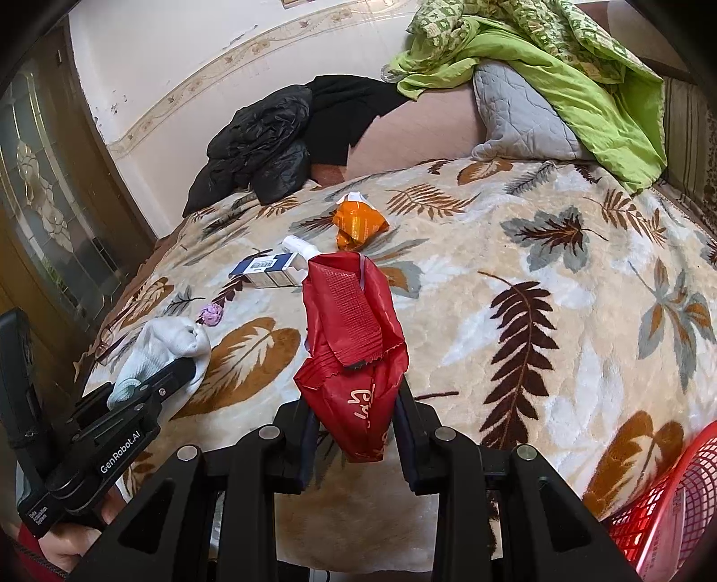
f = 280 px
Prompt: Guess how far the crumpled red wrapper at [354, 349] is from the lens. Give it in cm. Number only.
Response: 10.8

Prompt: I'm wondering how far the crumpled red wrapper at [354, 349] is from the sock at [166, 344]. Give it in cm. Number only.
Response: 14.3

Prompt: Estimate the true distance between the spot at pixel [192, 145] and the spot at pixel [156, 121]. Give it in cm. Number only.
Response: 23.7

